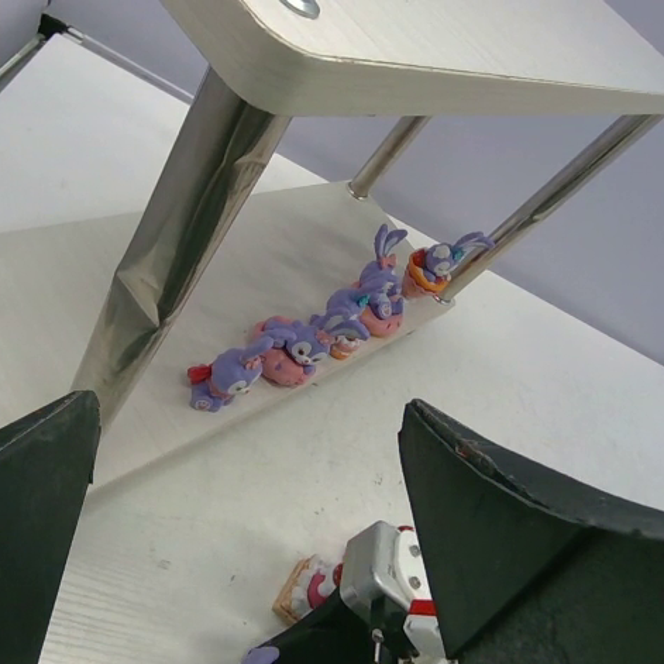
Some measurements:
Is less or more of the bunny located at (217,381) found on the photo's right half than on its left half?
less
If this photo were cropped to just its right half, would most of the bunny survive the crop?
no
